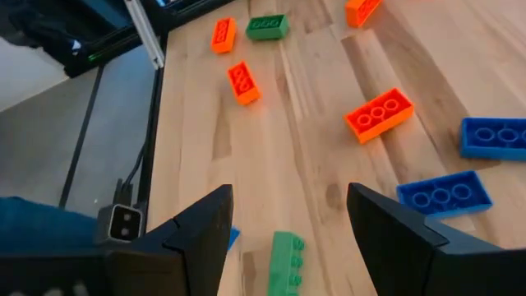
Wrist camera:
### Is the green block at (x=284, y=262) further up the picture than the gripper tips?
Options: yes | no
no

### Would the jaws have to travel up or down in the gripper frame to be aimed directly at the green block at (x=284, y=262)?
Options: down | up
down

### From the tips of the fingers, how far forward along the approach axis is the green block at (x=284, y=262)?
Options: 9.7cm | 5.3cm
9.7cm

